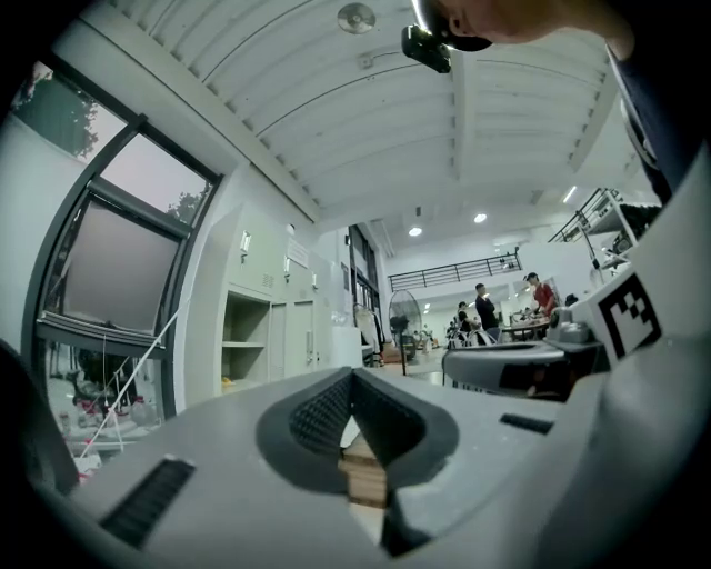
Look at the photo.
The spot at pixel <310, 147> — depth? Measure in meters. Approximately 1.350 meters.
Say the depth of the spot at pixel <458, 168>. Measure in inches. Approximately 57.0 inches.
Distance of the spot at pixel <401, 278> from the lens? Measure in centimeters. Approximately 683.0 centimeters.
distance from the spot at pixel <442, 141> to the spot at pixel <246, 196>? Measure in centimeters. Approximately 196.1 centimeters.
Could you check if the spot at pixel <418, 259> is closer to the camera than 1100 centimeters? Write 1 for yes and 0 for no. 1
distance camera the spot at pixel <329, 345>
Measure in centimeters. Approximately 123.7 centimeters.
